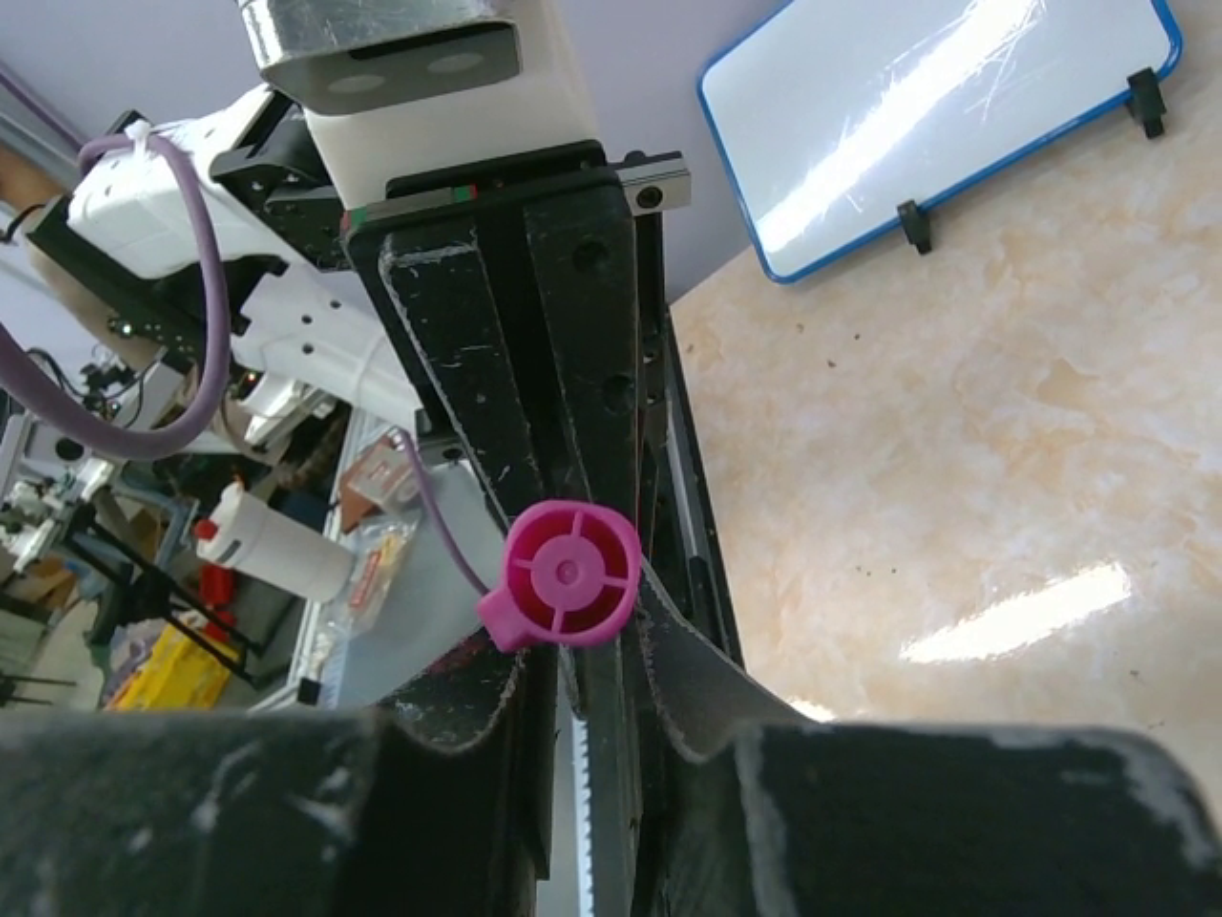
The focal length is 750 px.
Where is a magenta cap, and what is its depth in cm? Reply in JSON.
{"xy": [568, 574], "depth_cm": 9.1}
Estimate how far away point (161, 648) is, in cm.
264.1
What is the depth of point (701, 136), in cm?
69.2
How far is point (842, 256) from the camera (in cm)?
61.6
